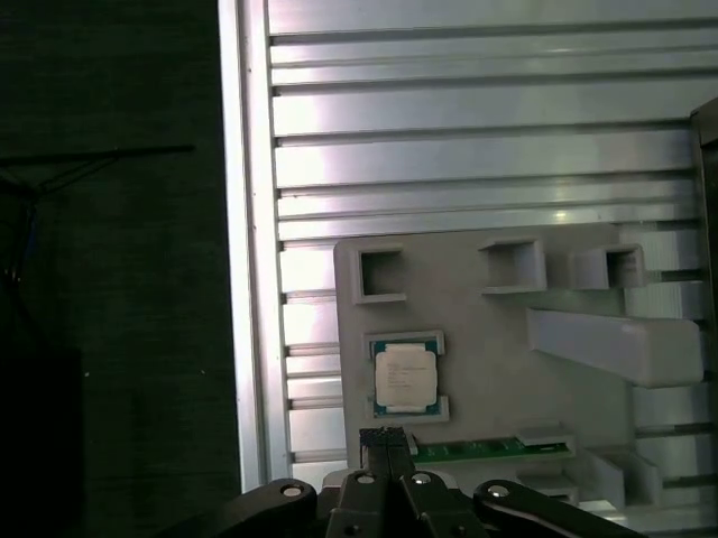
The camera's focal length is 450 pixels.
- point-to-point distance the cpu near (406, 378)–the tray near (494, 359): 0.070 metres.
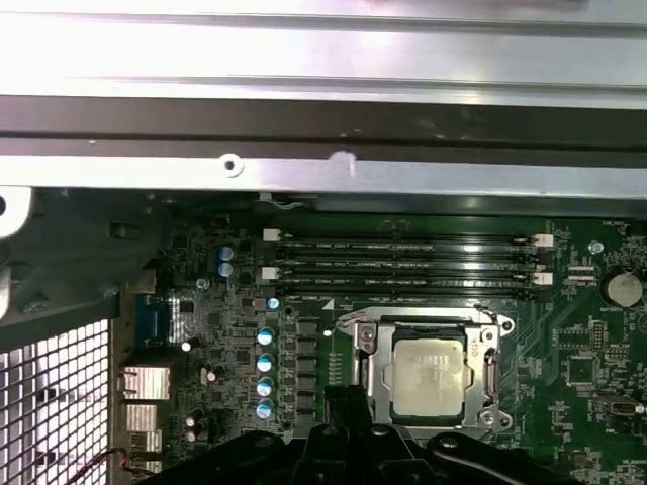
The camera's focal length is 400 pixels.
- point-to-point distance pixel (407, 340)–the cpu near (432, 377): 0.025 metres.
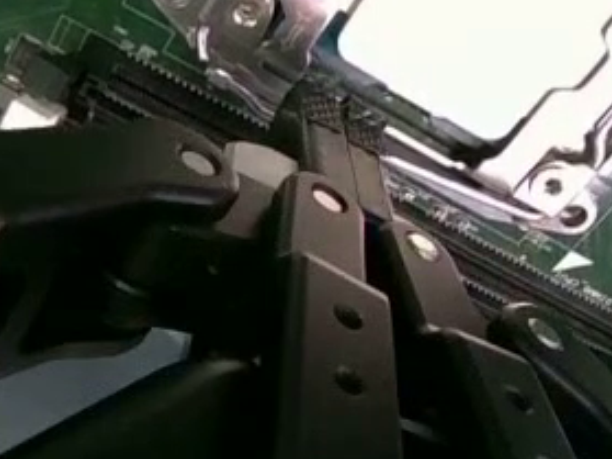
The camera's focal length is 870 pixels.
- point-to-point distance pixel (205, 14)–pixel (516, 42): 0.055 metres.
